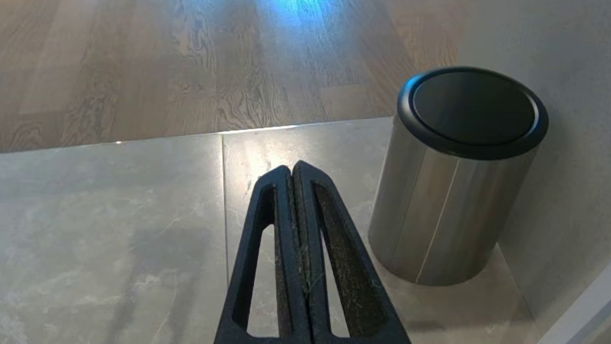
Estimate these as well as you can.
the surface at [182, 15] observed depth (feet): 4.9
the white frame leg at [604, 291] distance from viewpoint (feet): 1.4
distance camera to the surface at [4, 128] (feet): 3.7
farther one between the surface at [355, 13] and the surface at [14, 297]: surface at [355, 13]
